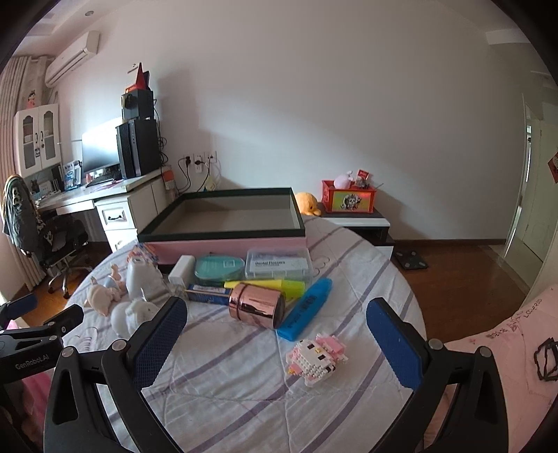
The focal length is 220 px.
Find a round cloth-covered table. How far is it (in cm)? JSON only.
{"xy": [223, 376], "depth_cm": 17.0}
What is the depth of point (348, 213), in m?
1.313
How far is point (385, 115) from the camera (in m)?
1.198
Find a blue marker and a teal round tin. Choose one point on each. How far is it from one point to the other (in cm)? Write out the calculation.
Blue marker: pixel (305, 314), depth ≈ 22.8 cm
Teal round tin: pixel (218, 268), depth ≈ 28.5 cm
Gap across the image ≈ 11.9 cm
Depth gap = 28.5 − 22.8 = 5.7 cm
Straight-line distance = √(gap across the image² + depth gap²) = √(11.9² + 5.7²) = 13.2 cm
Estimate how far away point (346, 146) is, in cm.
132.5
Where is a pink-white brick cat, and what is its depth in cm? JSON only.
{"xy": [314, 357], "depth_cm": 16.5}
